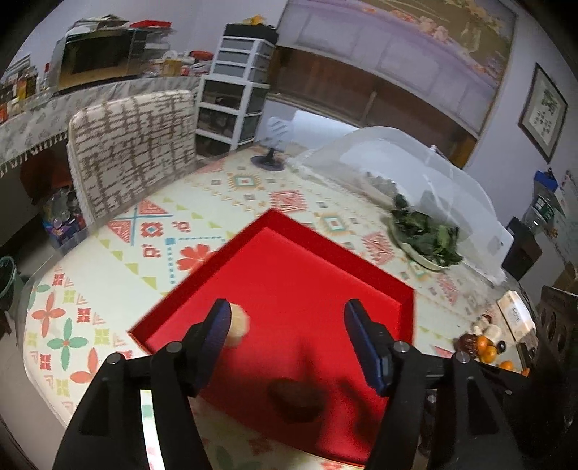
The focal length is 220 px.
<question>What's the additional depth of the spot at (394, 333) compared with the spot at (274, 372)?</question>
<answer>Approx. 7.0 centimetres.</answer>
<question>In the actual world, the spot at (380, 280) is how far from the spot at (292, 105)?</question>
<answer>Approx. 146.8 centimetres.</answer>
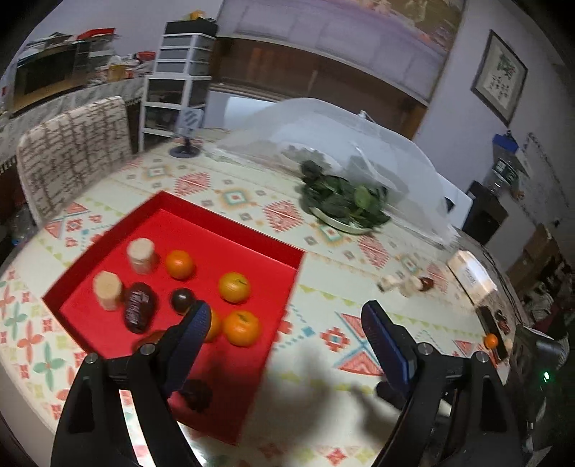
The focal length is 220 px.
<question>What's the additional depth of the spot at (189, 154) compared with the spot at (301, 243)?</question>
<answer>Approx. 11.7 centimetres.</answer>
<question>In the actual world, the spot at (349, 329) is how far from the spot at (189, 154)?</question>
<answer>Approx. 49.6 centimetres.</answer>
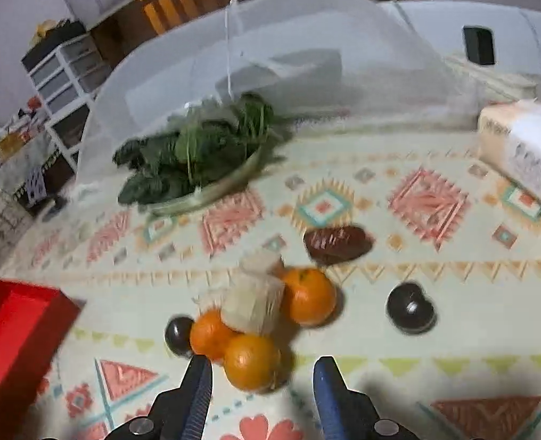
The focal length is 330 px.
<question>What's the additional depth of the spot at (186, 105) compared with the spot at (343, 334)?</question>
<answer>Approx. 34.4 centimetres.</answer>
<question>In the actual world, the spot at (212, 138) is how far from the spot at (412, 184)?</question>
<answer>Approx. 20.1 centimetres.</answer>
